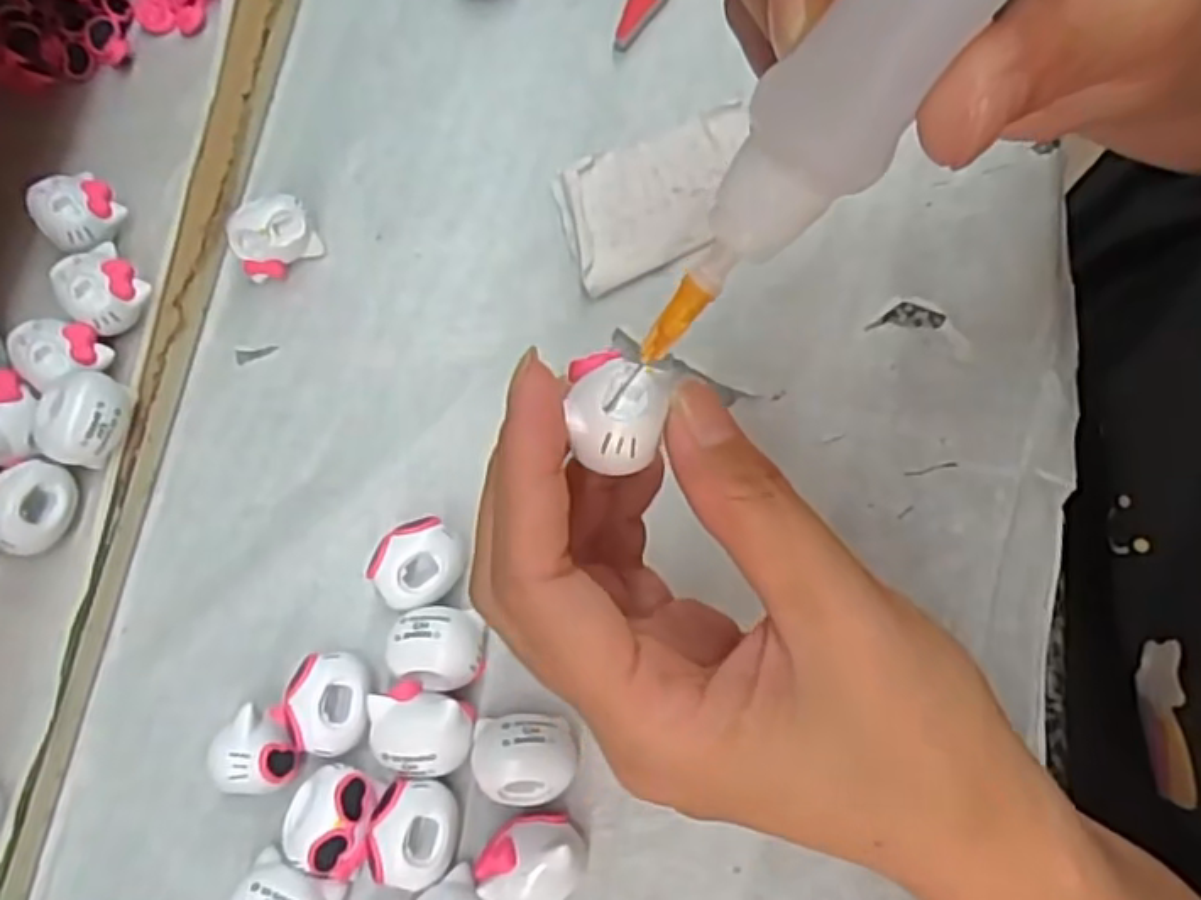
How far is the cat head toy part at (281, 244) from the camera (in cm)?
29.0
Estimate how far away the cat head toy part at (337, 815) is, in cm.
23.8
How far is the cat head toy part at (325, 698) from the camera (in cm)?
24.8
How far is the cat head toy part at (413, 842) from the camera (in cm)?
23.6
